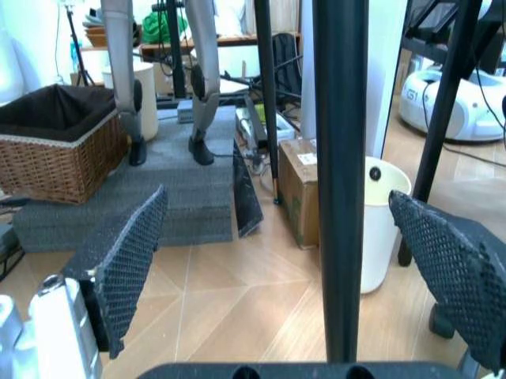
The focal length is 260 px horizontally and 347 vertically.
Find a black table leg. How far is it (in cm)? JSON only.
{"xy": [341, 21], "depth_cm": 21.4}
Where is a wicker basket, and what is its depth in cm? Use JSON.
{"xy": [39, 169], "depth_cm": 86.1}
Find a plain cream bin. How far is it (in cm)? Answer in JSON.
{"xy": [380, 230], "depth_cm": 64.3}
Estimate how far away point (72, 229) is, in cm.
88.9
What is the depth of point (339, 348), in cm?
32.6
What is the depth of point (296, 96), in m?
1.88
